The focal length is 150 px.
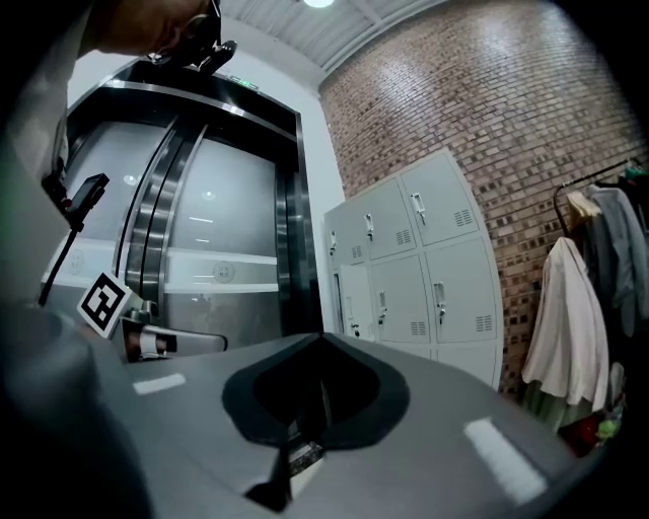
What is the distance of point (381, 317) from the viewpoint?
0.730 m

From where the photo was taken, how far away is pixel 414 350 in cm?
57.4
